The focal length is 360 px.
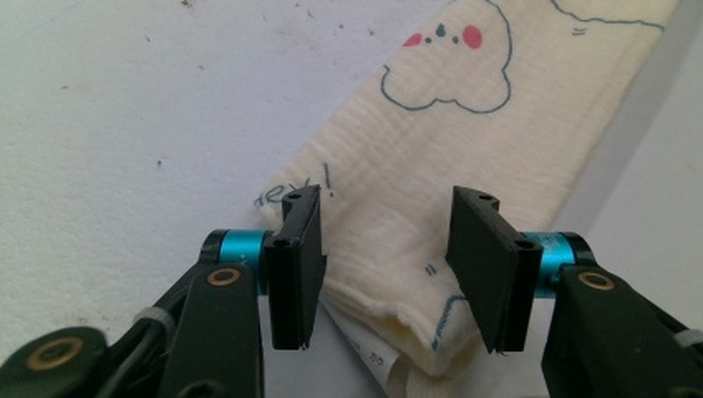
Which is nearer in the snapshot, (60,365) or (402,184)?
(60,365)

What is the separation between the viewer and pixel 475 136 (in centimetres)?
12.3

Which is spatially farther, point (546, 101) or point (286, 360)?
point (546, 101)

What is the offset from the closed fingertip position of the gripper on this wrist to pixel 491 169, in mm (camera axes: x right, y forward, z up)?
(35, 2, 17)

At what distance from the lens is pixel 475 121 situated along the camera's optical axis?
0.415 ft

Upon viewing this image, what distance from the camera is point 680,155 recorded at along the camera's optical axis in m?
0.14

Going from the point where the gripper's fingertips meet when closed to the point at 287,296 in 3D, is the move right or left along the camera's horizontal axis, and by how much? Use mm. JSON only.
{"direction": "left", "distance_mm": 22}

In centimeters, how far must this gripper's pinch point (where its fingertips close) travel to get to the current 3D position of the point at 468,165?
3.4

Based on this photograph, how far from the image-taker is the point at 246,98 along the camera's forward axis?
0.14m

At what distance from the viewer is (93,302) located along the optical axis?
109 mm

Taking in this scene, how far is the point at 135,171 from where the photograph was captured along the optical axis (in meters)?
0.13

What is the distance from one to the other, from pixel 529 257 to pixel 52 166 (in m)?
0.16

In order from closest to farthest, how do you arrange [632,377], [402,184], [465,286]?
1. [632,377]
2. [465,286]
3. [402,184]

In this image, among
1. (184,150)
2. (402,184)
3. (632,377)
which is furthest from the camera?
(184,150)

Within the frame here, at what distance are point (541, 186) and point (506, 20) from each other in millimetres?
84

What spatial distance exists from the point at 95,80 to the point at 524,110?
6.73 inches

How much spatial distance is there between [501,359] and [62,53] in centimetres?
20.6

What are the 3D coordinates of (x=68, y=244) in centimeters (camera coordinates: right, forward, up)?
(-9.3, 11.7, -1.5)

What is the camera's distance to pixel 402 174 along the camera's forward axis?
0.11m

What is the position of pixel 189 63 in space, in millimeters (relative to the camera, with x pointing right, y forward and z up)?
(-69, 152, 58)

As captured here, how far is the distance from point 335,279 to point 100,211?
0.09 meters

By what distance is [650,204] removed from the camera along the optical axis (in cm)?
12.5

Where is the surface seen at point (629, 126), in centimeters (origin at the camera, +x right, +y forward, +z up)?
(10.9, 14.0, 2.8)

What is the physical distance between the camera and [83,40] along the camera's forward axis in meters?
0.16

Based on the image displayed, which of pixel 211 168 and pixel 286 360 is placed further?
pixel 211 168

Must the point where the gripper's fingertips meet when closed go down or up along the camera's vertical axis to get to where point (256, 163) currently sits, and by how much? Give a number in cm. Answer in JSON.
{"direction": "up", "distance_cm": 2.0}

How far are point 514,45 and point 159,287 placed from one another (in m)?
0.16
